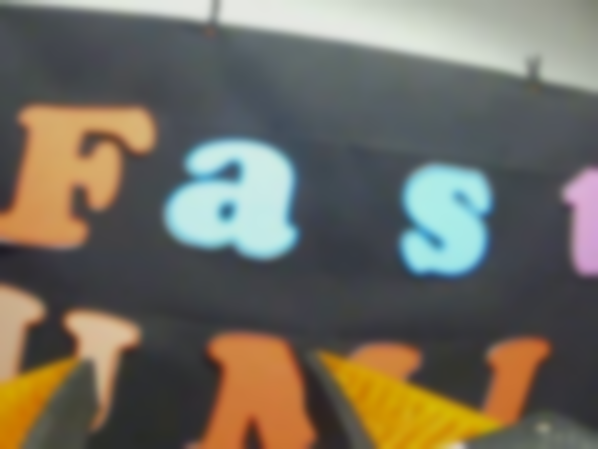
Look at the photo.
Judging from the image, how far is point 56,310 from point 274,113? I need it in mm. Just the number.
428

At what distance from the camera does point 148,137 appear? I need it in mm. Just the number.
568

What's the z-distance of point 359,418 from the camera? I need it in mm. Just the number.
112

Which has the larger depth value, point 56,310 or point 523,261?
point 523,261

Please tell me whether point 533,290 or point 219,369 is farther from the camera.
point 533,290

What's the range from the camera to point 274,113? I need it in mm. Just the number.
605

